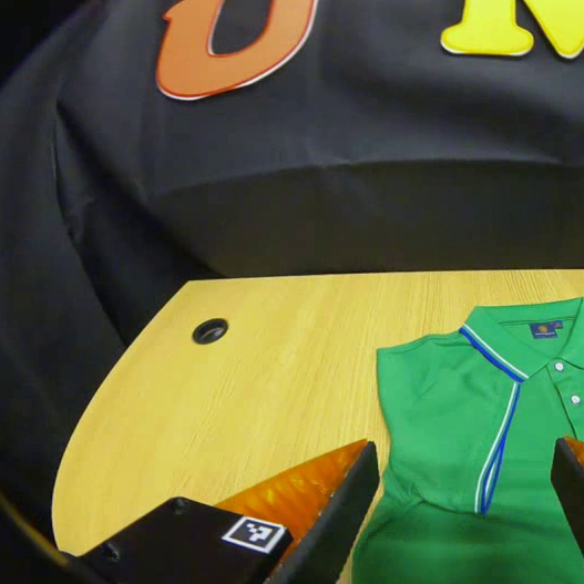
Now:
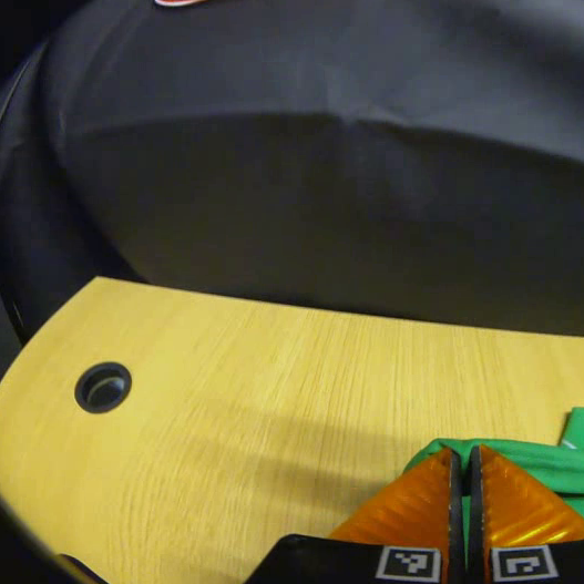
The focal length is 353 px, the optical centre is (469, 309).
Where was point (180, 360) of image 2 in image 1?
[258, 308]
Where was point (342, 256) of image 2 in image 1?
[342, 239]
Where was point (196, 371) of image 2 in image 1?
[268, 311]
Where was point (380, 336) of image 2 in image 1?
[370, 281]
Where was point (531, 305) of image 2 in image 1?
[458, 251]
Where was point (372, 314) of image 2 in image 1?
[367, 270]
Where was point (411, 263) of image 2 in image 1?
[379, 237]
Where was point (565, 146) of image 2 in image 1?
[443, 155]
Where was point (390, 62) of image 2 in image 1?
[337, 132]
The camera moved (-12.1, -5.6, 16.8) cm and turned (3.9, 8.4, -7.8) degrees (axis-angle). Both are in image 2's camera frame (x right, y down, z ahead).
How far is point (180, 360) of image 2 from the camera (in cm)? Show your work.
In image 1: (258, 308)
Lens distortion: too large to triangulate
Depth ≈ 18.2 cm
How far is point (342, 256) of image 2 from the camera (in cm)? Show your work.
In image 1: (342, 239)
Lens distortion: too large to triangulate
Depth ≈ 24.1 cm
